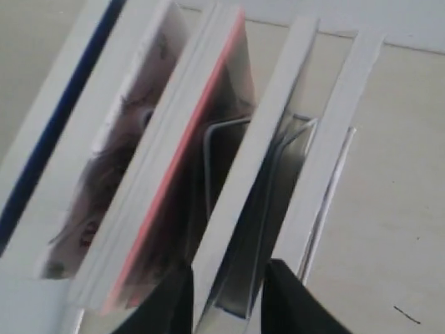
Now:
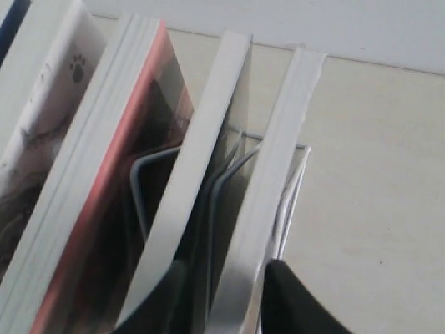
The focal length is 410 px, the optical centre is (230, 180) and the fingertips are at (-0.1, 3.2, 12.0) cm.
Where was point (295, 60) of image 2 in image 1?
[354, 47]
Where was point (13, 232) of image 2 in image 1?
[107, 182]
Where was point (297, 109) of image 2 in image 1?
[352, 93]
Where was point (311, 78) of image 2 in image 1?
[368, 63]
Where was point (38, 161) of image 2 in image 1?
[130, 124]
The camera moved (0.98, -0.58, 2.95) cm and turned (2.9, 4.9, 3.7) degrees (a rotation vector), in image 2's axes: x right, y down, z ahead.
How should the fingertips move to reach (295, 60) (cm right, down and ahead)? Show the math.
Same point in image 1: (354, 47)
Lens distortion: small
Corrected for the turn = (354, 47) rotated by (-2.9, -4.9, -3.7) degrees = (307, 66)
Parallax in x = 307 − 295 = 12 px
Pixels from centre = 307 − 230 = 77 px
Depth = (focal length × move right − pixels from centre × move ahead) / parallax = (410 × 0.98 − 77 × 2.95) / 12 = (401.8 − 227.15) / 12 = 174.65 / 12 = 14.6 cm
Right of the camera = (x − centre x) × depth / focal length = (295 − 230) × 14.6 / 410 = 2.3 cm
Down from the camera = (y − centre y) × depth / focal length = (60 − 180) × 14.6 / 410 = -4.3 cm
Offset = (right, down, depth) − fingertips = (2.3, -4.3, 14.6) − (-0.1, 3.2, 12.0) = (2.4, -7.5, 2.6) cm
If I closed now, would that point be between the fingertips? no
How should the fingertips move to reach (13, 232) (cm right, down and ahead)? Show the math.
Same point in image 1: (107, 182)
Lens distortion: small
Corrected for the turn = (107, 182) rotated by (-2.9, -4.9, -3.7) degrees = (68, 213)
Parallax in x = 68 − 13 = 55 px
Pixels from centre = 68 − 230 = -162 px
Depth = (focal length × move right − pixels from centre × move ahead) / parallax = (410 × 0.98 − (-162) × 2.95) / 55 = (401.8 − (-477.9)) / 55 = 879.7 / 55 = 16.0 cm
Right of the camera = (x − centre x) × depth / focal length = (13 − 230) × 16.0 / 410 = -8.5 cm
Down from the camera = (y − centre y) × depth / focal length = (232 − 180) × 16.0 / 410 = 2.0 cm
Offset = (right, down, depth) − fingertips = (-8.5, 2.0, 16.0) − (-0.1, 3.2, 12.0) = (-8.4, -1.2, 4.0) cm
If I closed now, would that point be between the fingertips? no
